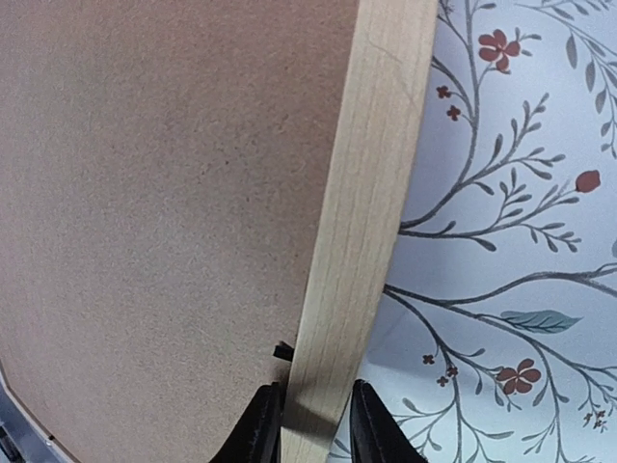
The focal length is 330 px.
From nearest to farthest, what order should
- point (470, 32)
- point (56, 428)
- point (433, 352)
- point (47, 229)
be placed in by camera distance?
point (470, 32) → point (433, 352) → point (47, 229) → point (56, 428)

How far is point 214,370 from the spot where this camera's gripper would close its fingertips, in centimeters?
4.4

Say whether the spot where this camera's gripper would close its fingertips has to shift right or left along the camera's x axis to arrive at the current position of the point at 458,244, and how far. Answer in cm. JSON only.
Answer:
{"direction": "right", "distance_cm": 4.2}

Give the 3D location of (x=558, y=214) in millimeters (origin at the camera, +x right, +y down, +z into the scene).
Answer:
(74, -5, 79)

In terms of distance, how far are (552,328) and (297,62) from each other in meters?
0.116

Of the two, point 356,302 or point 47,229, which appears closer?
point 356,302

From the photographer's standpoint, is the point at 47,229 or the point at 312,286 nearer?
the point at 312,286

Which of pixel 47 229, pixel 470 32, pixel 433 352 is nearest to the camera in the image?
pixel 470 32

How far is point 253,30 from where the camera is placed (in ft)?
0.296

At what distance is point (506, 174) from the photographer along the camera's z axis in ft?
0.270

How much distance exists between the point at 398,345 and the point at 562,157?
7.9 centimetres

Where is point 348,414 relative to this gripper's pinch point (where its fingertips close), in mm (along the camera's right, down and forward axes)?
(13, 17, 17)

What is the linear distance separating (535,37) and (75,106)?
182 millimetres

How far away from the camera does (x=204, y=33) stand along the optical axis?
0.311 feet

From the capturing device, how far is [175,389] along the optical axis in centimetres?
12.4

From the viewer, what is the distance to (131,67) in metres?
0.106

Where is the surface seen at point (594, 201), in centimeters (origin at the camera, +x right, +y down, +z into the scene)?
(8.6, -0.9, 7.4)

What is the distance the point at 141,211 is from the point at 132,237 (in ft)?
0.039

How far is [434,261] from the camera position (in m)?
0.094

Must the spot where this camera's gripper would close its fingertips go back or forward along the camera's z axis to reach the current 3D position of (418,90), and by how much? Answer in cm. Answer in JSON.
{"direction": "back", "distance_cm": 2.5}

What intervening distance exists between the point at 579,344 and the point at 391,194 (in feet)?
0.285

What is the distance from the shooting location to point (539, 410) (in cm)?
8.8

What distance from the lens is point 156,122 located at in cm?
10.5

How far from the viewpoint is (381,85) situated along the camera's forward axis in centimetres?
7.0

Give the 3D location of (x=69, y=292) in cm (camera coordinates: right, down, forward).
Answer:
(-12.5, 3.3, 13.7)

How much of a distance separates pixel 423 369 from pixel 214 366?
0.076 meters
